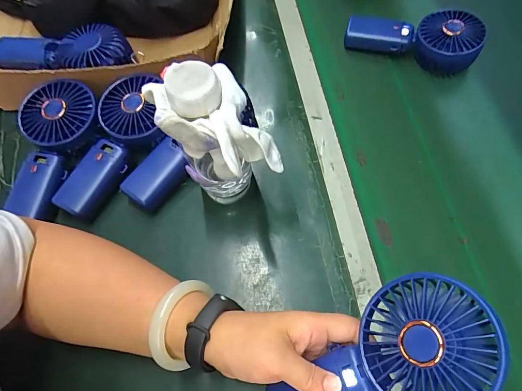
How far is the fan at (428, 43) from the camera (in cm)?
48.5
